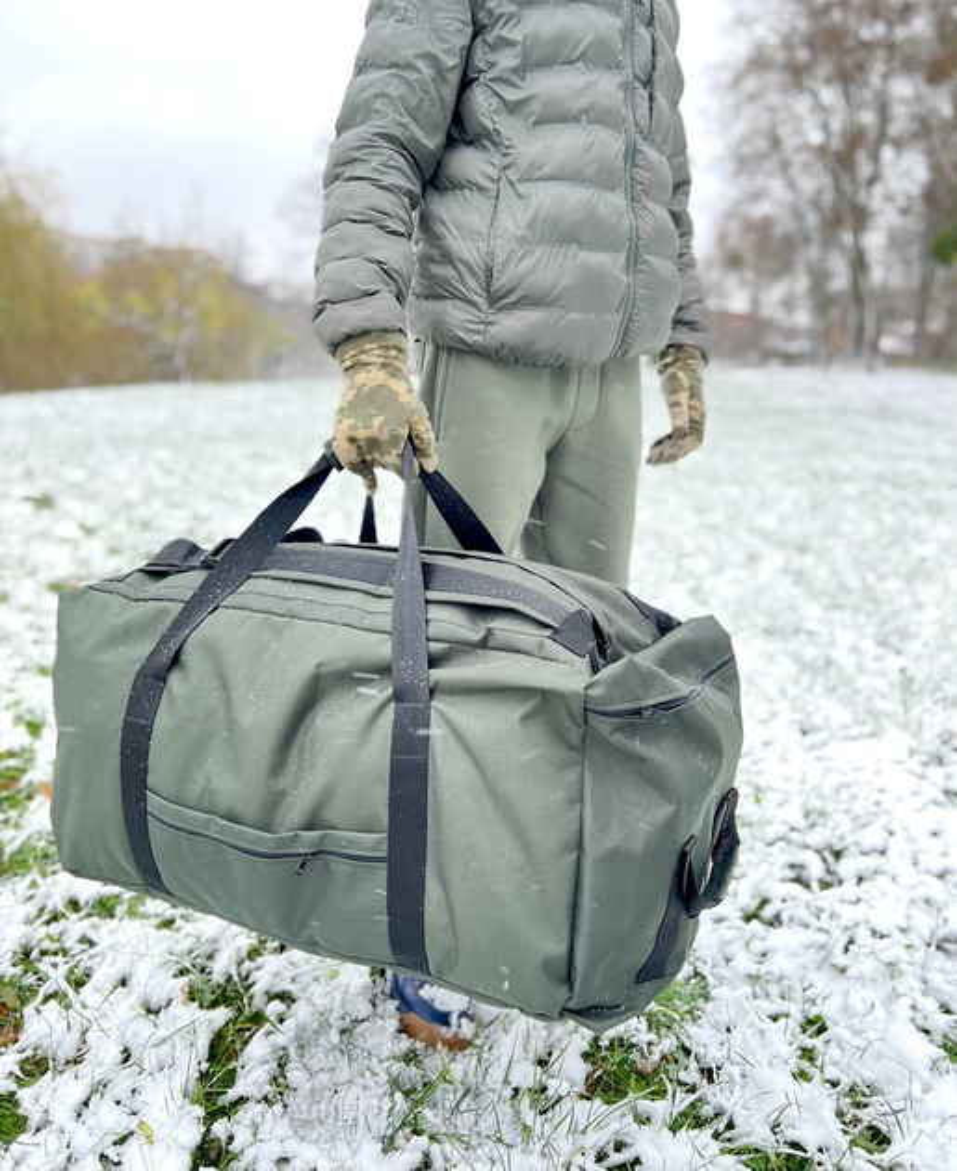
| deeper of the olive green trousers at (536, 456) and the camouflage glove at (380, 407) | The olive green trousers. |
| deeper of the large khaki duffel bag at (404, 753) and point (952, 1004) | Point (952, 1004). |
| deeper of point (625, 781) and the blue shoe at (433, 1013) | The blue shoe at (433, 1013). |
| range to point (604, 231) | 173 centimetres. |
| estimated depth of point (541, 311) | 170 centimetres. |
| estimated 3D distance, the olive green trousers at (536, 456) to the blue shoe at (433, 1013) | 81 centimetres. |
